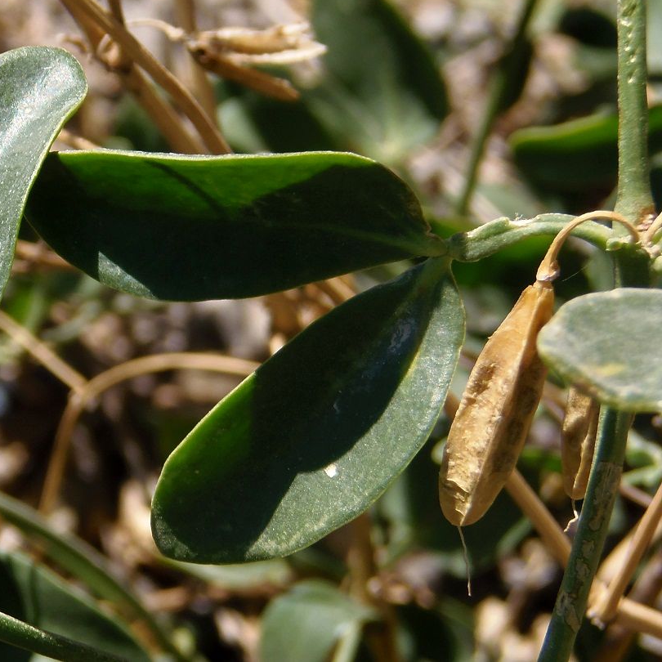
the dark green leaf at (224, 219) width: 1 cm
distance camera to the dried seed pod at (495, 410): 11 cm
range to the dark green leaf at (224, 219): 12 cm
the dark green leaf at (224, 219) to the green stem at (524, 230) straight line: 2 cm
